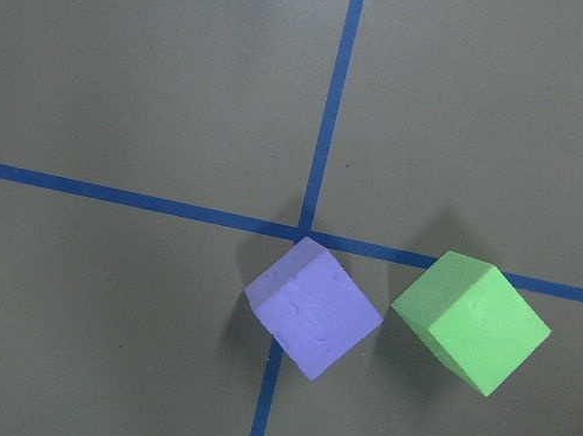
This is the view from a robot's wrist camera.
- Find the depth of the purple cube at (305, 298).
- From where the picture was taken, the purple cube at (305, 298) is about 33.6cm away.
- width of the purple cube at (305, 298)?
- The real-world width of the purple cube at (305, 298) is close to 5.8cm.
